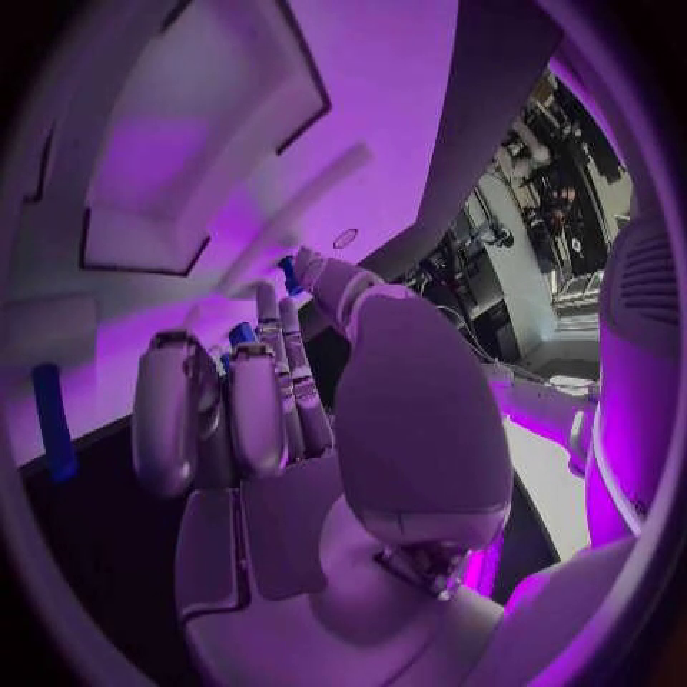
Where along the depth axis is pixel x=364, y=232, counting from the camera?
It's about 6.6 inches away.
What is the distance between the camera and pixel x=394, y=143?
Maybe 3.3 inches.
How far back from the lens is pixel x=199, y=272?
Roughly 3.4 inches.
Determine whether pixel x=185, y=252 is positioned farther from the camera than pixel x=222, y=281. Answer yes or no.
no
